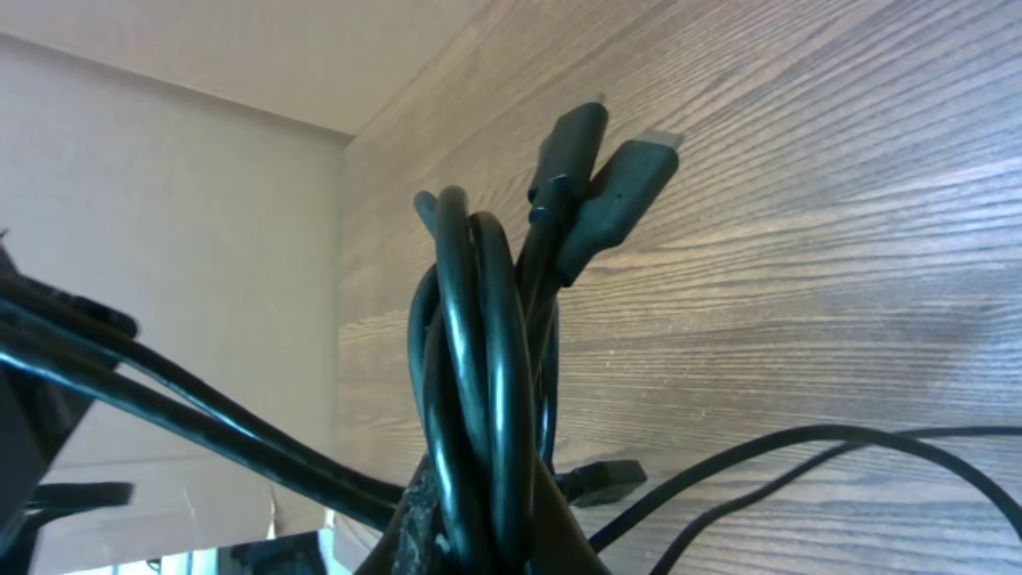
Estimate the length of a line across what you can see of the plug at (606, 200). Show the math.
True span ~ 1.2 cm
Edge pixels: (589, 187), (636, 223)
Span in the image = sqrt((636 - 589)**2 + (223 - 187)**2) = 59 px
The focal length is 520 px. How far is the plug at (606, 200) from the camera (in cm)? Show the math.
Distance = focal length * true span / span in the image = 520 * 1.2 / 59 = 10.6 cm
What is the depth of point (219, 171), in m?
0.94
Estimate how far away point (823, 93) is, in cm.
32.5
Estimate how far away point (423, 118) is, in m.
0.76
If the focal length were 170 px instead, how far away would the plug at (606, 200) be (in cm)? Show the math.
Distance = focal length * true span / span in the image = 170 * 1.2 / 59 = 3.5 cm
